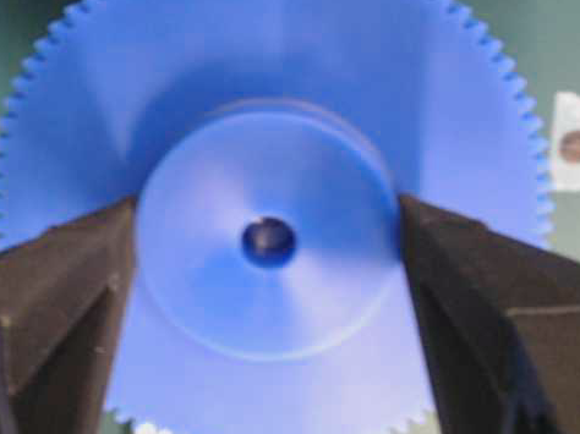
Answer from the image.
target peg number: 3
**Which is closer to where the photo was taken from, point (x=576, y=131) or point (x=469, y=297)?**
point (x=469, y=297)

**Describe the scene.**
A large blue toothed wheel with a raised round hub and a dark hole in its centre fills most of the view. Two dark gripper fingers sit on either side of the hub. The background is greenish, with a pale piece bearing a brownish round spot at the right edge.

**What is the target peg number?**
Peg number 3

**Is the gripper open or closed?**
The gripper is partly open, with its fingers on either side of the hub.

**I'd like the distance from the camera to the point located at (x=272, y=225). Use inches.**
6.5

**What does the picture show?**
A close-up of a blue gear with its raised hub between two dark gripper fingers.

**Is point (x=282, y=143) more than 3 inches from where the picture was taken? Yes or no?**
yes

